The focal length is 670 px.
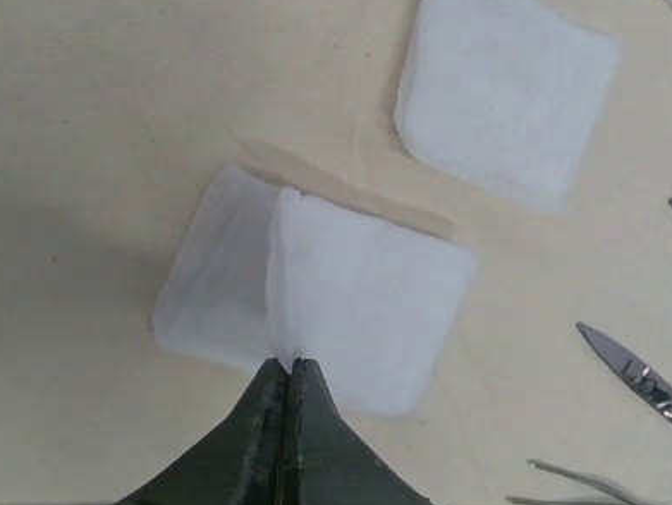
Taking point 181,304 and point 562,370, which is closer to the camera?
point 181,304

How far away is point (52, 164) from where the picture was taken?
143 mm

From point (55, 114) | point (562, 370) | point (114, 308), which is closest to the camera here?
point (55, 114)

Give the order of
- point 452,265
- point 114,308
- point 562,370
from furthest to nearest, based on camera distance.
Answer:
point 562,370 → point 452,265 → point 114,308

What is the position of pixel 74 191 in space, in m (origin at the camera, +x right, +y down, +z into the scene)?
(-0.058, -0.013, 0.147)

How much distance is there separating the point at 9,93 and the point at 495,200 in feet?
0.415

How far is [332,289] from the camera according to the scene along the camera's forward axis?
0.588ft

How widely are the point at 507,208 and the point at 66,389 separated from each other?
128mm

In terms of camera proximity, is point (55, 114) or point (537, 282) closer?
point (55, 114)

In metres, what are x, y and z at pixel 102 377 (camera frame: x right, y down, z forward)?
(-0.058, 0.031, 0.165)

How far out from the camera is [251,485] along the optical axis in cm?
8.1

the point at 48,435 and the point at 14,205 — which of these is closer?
the point at 14,205

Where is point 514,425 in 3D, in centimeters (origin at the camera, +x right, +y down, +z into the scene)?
(6.1, 5.9, 22.8)

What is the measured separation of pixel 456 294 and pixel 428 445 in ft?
0.181

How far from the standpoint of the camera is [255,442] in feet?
0.316

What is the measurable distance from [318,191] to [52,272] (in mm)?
66

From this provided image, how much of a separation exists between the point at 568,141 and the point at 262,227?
0.092m

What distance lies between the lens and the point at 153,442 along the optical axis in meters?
0.178

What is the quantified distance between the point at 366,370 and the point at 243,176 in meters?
0.069

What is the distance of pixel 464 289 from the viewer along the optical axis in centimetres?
19.8

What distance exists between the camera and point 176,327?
16.8cm

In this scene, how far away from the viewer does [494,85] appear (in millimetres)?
176

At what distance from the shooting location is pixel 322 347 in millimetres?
184
